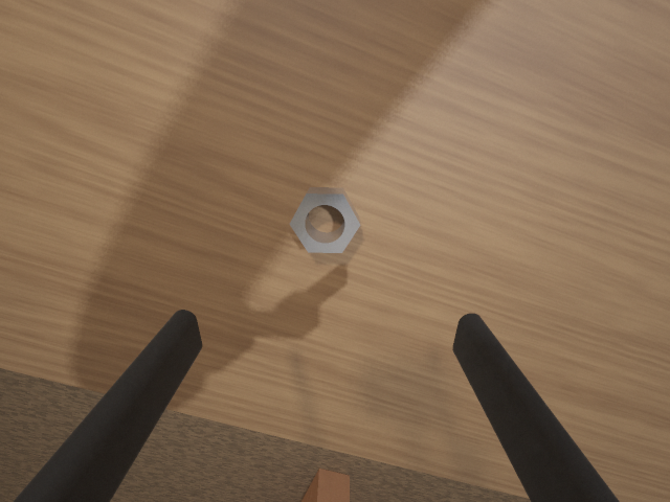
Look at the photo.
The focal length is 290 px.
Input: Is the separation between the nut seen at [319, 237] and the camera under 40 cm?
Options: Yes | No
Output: Yes
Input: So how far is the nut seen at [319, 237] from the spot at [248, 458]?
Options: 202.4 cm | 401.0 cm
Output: 202.4 cm
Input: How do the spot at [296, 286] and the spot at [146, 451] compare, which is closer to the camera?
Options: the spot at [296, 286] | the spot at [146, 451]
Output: the spot at [296, 286]
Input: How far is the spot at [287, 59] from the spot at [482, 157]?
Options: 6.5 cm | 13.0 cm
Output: 13.0 cm
